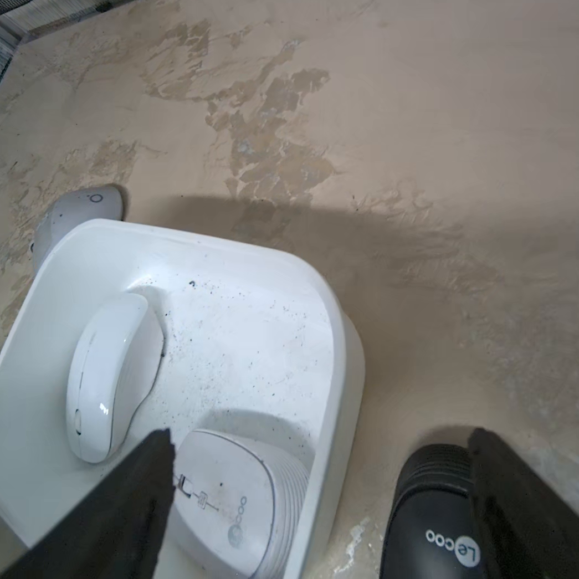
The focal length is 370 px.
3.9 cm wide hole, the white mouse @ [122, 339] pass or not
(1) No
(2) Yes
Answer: (1) No
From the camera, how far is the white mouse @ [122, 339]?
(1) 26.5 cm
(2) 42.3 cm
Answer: (1) 26.5 cm
